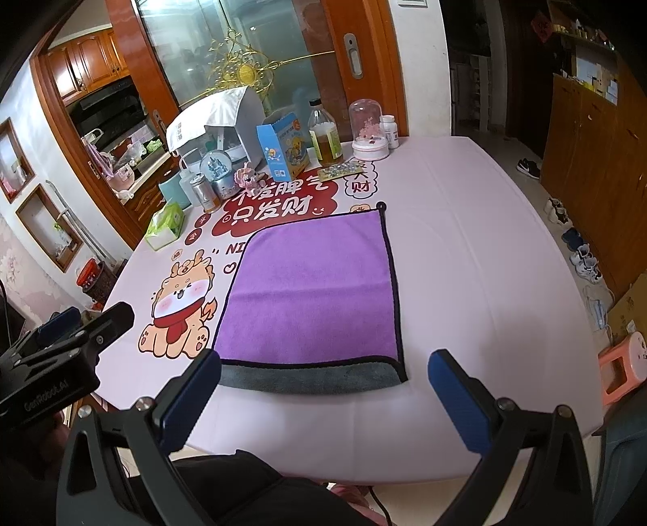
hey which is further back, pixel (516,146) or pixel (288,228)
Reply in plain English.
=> Farther: pixel (516,146)
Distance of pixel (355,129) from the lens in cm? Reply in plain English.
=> I'd say 60.4cm.
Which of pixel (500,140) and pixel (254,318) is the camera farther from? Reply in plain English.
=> It would be pixel (500,140).
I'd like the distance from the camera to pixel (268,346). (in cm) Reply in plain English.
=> The camera is 35.4cm from pixel (268,346).
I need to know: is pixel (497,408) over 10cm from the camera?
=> no
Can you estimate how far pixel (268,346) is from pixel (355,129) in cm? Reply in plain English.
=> Close to 60.2cm.
